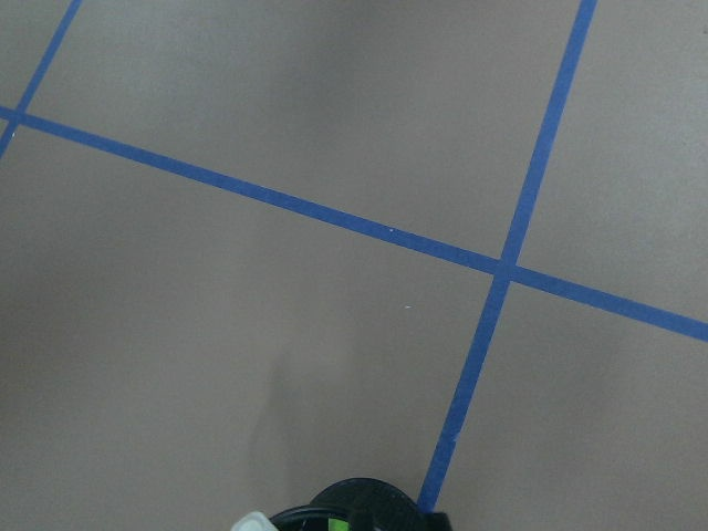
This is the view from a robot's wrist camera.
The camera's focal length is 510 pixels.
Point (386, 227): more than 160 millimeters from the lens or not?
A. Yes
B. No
A
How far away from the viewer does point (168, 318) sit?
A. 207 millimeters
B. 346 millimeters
B
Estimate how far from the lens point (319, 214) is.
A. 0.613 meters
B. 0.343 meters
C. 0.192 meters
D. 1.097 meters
B
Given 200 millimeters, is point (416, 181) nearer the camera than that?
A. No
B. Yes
A
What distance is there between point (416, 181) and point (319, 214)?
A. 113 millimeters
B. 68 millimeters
B
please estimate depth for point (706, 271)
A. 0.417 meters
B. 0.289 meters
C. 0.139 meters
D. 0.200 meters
B
